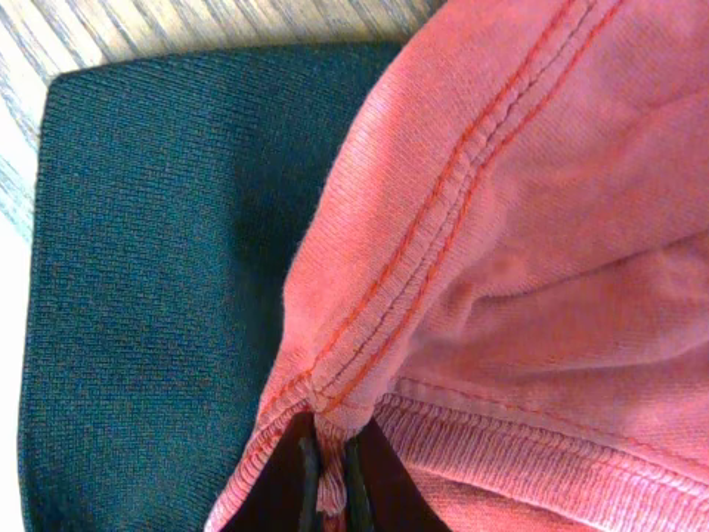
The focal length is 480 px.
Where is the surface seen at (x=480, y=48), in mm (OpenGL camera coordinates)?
(21, 37, -82)

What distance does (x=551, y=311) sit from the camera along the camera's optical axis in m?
0.098

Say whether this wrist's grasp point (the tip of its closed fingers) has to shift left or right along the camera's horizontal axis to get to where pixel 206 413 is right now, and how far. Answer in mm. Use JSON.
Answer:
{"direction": "left", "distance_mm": 26}

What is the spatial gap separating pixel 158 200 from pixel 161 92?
2.0cm

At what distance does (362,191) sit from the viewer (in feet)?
0.279

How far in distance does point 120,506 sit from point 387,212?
89 mm

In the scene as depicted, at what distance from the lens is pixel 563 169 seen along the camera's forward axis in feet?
0.302

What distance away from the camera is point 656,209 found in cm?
9.5

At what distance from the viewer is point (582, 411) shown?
99 millimetres

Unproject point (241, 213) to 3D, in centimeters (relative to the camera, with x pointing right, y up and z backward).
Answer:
(-2.3, 1.0, -9.4)

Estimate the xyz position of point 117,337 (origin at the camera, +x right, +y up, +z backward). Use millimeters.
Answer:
(-49, -15, -96)

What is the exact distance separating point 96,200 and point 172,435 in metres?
0.051

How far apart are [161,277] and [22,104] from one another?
0.145ft

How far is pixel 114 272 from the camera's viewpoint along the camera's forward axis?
95mm

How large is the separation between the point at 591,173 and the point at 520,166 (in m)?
0.015

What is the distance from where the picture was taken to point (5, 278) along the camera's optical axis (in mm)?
100

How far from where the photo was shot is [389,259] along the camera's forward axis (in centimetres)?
8.5

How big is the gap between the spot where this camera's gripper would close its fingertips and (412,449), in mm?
17

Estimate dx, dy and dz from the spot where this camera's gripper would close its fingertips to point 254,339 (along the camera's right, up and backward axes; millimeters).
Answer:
(-16, 19, -4)

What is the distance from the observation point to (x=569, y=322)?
0.320 ft

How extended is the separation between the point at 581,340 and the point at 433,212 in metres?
0.041
